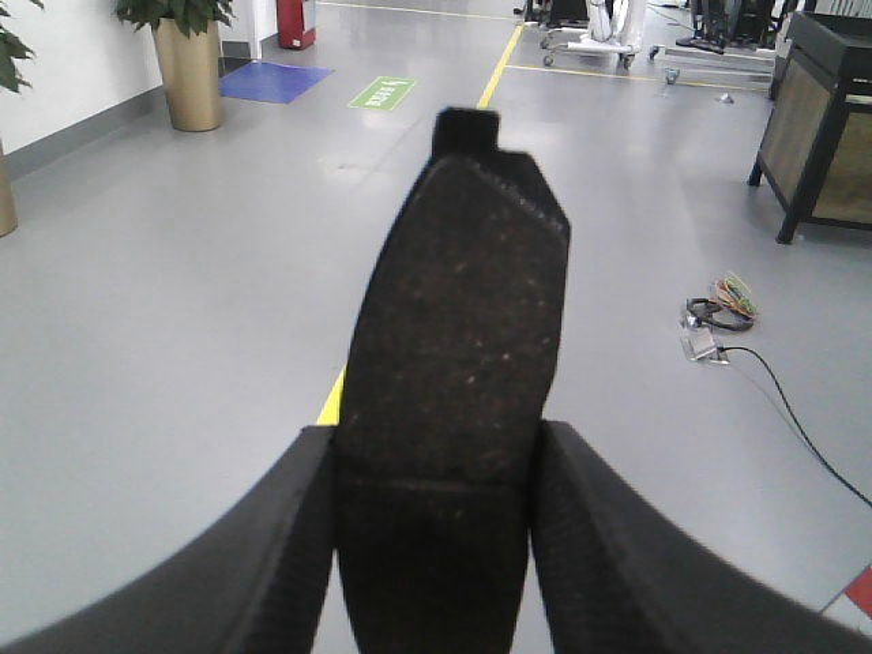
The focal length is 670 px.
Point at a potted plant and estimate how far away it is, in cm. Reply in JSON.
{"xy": [183, 23], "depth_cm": 313.2}
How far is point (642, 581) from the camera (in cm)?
7.1
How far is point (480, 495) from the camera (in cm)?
11.3
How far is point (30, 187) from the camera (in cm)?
275.4
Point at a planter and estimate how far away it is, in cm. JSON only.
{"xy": [185, 57], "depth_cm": 323.1}
